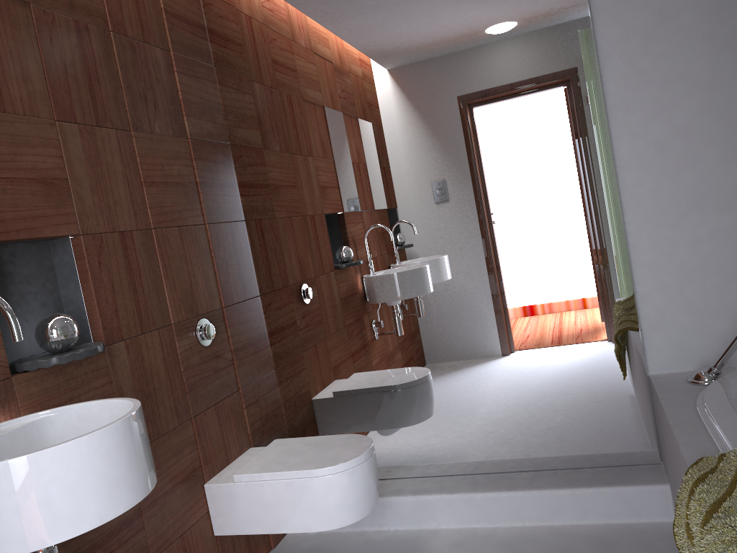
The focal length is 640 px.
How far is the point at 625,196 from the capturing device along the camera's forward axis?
222 centimetres

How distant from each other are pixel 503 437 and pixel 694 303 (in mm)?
833

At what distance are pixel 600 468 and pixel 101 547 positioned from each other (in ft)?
5.53

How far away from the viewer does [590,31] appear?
2.17m

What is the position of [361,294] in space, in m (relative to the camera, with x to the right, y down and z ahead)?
(-0.03, 0.07, 2.53)

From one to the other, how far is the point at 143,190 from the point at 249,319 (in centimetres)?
71

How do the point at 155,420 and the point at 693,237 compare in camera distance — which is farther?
the point at 693,237

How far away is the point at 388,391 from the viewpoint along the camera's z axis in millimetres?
2550

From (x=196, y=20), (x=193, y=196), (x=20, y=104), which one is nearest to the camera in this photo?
(x=20, y=104)

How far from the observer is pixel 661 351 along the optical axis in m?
2.24

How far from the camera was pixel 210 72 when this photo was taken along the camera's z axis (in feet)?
8.40

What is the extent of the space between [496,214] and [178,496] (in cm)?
144

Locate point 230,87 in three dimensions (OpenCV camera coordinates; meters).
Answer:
(-0.56, -0.77, 2.59)

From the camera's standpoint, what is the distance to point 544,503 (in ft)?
7.39

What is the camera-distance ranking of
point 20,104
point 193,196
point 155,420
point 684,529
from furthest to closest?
point 193,196, point 155,420, point 20,104, point 684,529

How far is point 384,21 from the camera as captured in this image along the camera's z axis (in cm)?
237

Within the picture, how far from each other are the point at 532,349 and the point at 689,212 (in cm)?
71

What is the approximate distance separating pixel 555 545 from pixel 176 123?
1954 mm

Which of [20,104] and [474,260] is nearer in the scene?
[20,104]

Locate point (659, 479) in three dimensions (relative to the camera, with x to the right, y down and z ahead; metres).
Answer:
(0.99, 0.69, 2.17)

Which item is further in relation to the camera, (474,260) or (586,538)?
(474,260)

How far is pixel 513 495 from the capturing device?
2.28m

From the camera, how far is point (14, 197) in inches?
62.1
